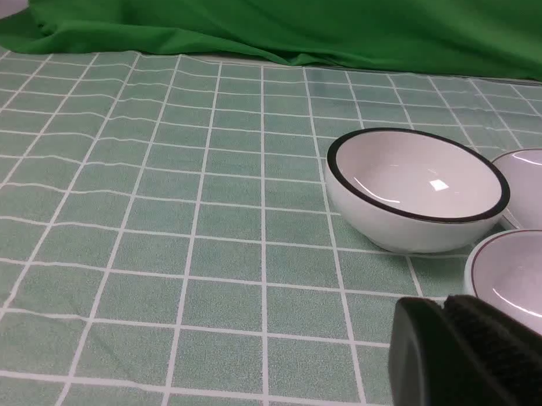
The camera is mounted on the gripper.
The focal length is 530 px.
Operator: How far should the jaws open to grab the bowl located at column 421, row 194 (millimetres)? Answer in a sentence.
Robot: Width-wise, the bowl located at column 421, row 194 comes in at 108 mm.
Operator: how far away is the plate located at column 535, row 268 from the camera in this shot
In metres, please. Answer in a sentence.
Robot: The camera is separated from the plate located at column 535, row 268 by 0.326 m.
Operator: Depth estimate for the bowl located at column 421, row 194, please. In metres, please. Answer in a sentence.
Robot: The bowl located at column 421, row 194 is at a depth of 0.378 m.
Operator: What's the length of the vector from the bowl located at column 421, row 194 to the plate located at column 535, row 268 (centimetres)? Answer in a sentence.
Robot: From the bowl located at column 421, row 194 to the plate located at column 535, row 268 it is 8.7 cm.
